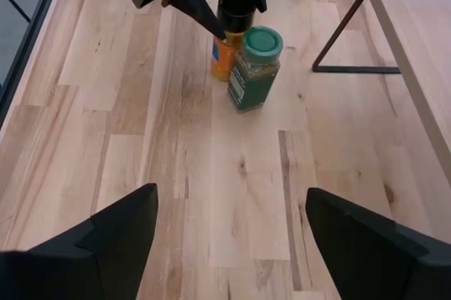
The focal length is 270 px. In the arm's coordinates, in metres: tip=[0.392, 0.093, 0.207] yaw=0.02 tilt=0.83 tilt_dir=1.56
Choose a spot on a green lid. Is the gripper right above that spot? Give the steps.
Green lid: at (263, 41)
Spot straight below the gripper: (213, 256)
Error right in the image ≈ 0.051 m
Error up in the image ≈ 0.205 m
Image right, in the arm's axes = (cos(yaw), sin(yaw)) = (cos(0.02), sin(0.02)) = (1.000, 0.020)
Image up, in the arm's axes = (-sin(yaw), cos(yaw)) = (-0.020, 1.000)
Move = error right * image right + error up * image up = 0.051 * (1.000, 0.020) + 0.205 * (-0.020, 1.000) = (0.047, 0.206) m
Goal = tip + move = (0.392, 0.093) + (0.047, 0.206) = (0.439, 0.299) m
Length of the move = sqrt(0.047^2 + 0.206^2) = 0.211 m
Lined up (within 0.02 m)? 0.211 >= 0.02, so no
